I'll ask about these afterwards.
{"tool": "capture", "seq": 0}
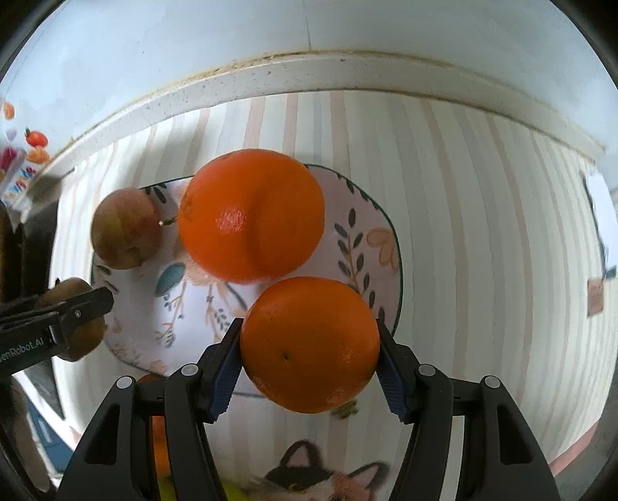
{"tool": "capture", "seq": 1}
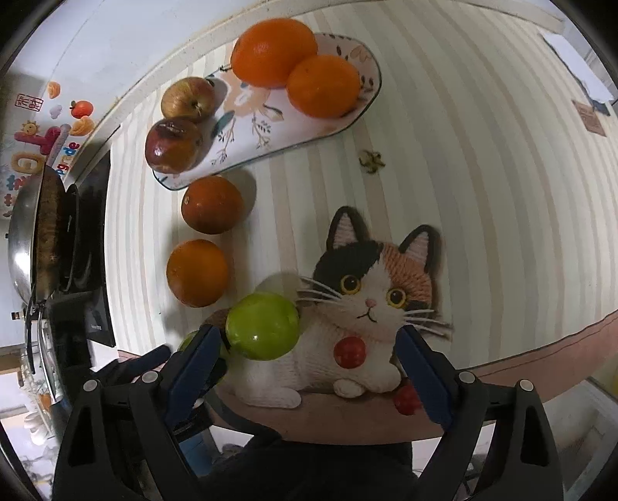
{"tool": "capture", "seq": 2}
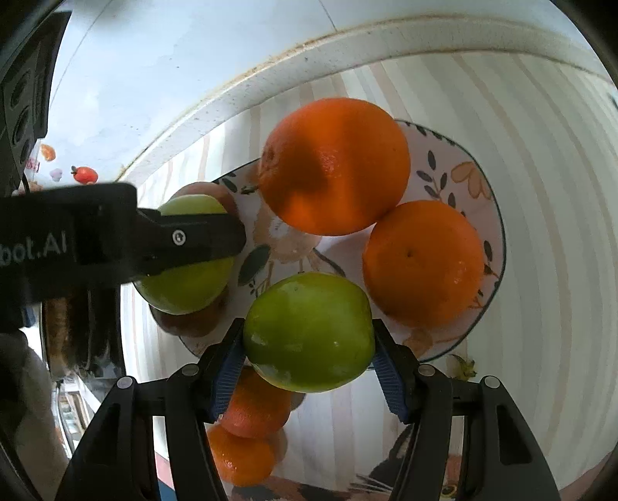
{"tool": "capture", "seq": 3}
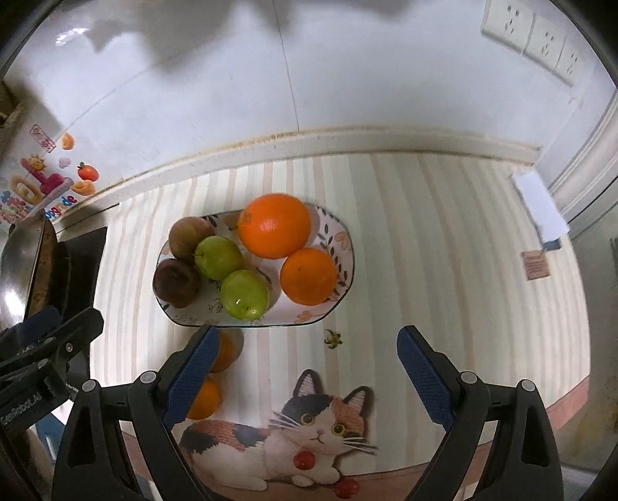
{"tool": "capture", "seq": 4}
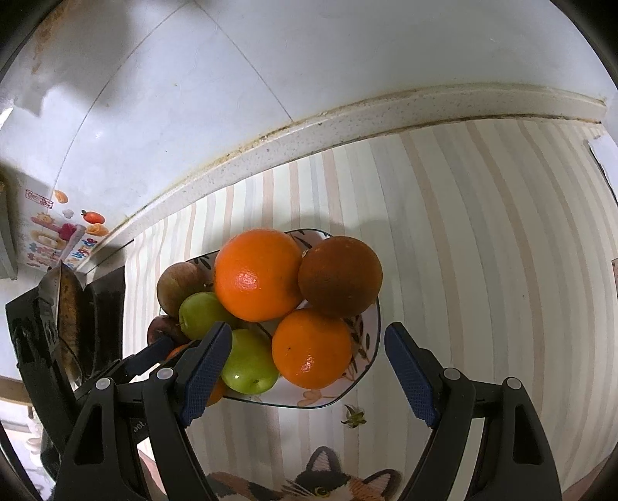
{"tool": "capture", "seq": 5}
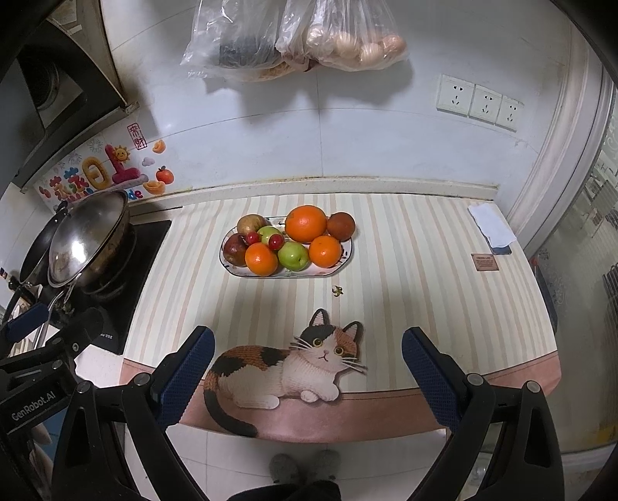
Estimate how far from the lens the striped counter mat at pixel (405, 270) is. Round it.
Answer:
46 centimetres.
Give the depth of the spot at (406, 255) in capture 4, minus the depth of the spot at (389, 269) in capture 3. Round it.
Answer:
-10 centimetres.
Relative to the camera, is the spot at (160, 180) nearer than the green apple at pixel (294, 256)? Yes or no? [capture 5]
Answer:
No.
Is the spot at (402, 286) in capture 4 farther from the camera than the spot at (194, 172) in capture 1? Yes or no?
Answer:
No.
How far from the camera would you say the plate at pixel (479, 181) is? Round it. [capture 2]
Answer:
11 centimetres.
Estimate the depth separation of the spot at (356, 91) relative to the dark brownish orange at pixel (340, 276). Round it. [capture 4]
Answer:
6 centimetres.
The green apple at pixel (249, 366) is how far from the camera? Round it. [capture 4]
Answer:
17 centimetres.
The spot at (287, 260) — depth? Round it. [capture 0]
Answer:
12 centimetres.
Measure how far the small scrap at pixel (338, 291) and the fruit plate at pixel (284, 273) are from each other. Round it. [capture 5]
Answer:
11 centimetres.
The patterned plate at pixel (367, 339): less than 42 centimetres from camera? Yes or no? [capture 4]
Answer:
Yes.
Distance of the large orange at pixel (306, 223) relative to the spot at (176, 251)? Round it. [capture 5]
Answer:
34 centimetres.
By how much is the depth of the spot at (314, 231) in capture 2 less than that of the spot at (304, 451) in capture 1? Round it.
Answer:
7 centimetres.
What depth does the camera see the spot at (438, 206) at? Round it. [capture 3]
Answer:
32 centimetres.
